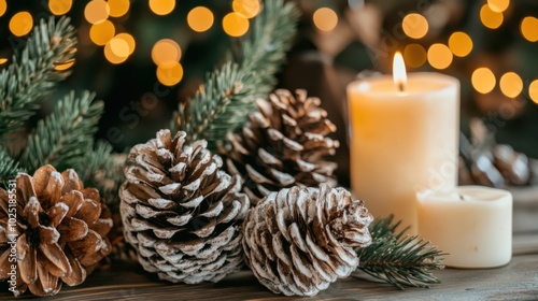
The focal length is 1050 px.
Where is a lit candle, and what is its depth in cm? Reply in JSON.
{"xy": [404, 138], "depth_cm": 67.2}
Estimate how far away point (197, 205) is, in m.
0.59
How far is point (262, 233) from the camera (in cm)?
58.4
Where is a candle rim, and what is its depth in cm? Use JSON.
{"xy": [407, 92], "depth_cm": 68.3}
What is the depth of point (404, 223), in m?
0.68
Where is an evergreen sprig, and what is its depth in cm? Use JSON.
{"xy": [399, 257], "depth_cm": 60.3}
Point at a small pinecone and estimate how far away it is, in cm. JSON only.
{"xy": [182, 210], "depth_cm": 59.4}
